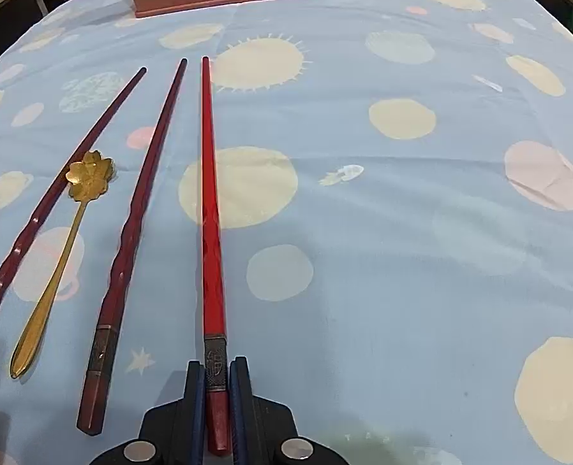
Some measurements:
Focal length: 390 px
Input: Estimate the camera's range to the spot at (401, 58).
Output: 9.1 inches.
Input: Distance from camera: which is greater, the spot at (277, 118) or the spot at (164, 459)?
Output: The spot at (277, 118).
Input: How far does the spot at (239, 426) lie from the point of view of this shot?
Output: 3.1 inches.
Input: The spot at (430, 108) vs the spot at (218, 36): is the first one nearer the camera? True or false?
Output: True.
Input: How far off is the spot at (497, 407) from whoever took this picture?
Output: 4.2 inches.
Input: Between the spot at (277, 118) and the spot at (430, 108), how far is it?
Output: 3.3 inches.
